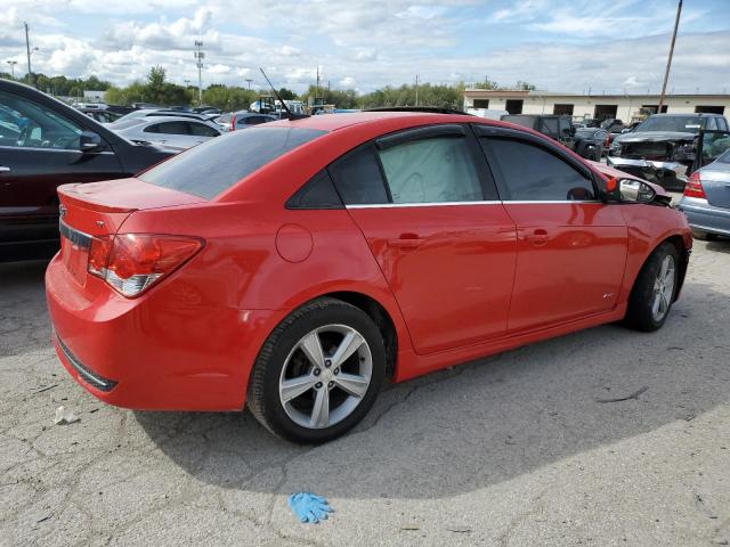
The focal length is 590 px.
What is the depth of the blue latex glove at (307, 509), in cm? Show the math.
Edge pixels: (289, 507), (332, 507)
Physical span ≈ 17.7 cm
Apparent span = 332 − 289 = 43 px
Depth = focal length × physical span ÷ apparent span = 590 × 17.7 ÷ 43 = 242.9 cm
